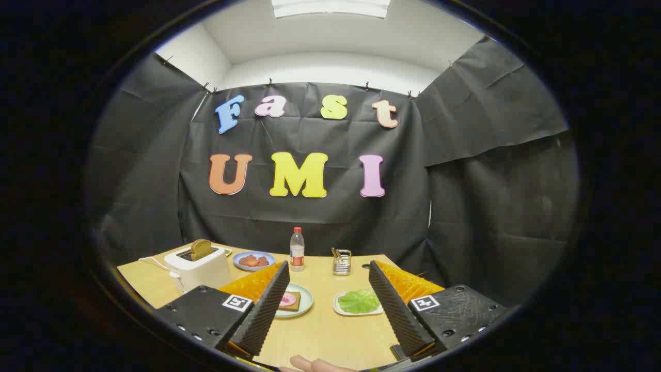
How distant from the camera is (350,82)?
108.5cm

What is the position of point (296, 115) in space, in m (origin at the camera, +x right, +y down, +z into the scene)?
(-0.269, -0.587, 1.036)

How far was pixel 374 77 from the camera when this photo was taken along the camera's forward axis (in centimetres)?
109.8

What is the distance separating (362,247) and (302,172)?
68.3cm

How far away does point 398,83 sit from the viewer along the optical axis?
110.5 cm

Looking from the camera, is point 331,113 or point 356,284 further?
point 331,113

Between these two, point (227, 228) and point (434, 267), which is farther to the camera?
point (227, 228)

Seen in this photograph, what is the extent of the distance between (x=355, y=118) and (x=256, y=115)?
2.343 ft

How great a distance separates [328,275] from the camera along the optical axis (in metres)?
0.633

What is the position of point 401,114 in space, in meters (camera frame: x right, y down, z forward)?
(0.514, -0.665, 1.092)

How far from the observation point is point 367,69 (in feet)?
3.591

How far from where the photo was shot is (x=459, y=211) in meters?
0.731

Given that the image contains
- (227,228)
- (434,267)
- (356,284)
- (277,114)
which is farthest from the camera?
(277,114)

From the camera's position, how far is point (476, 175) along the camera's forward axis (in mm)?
619

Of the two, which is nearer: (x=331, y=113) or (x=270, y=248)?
(x=270, y=248)

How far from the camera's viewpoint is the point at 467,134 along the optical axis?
0.657 m

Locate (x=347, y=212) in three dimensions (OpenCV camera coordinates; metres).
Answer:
(0.078, 0.163, 1.028)

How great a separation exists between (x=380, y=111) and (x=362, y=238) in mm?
1048

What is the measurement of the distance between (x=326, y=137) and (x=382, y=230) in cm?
79.4

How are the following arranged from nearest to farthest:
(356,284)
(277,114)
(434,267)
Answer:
(356,284)
(434,267)
(277,114)

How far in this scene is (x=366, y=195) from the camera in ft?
3.409

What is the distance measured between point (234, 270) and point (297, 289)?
1.085 ft

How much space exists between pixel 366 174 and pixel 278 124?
2.338ft
